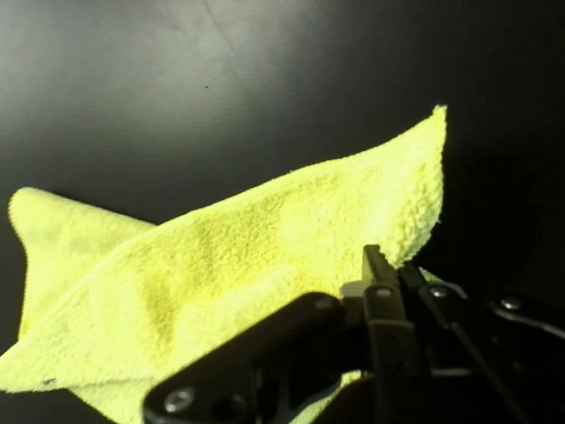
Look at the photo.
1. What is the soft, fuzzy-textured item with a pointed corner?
It is a yellow cloth or towel.
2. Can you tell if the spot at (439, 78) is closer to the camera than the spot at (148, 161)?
Yes.
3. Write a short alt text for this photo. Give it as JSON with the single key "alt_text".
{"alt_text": "A black robot gripper over a crumpled yellow cloth on a dark surface"}
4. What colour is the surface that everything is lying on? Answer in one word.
Black
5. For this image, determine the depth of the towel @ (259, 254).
21.9 cm.
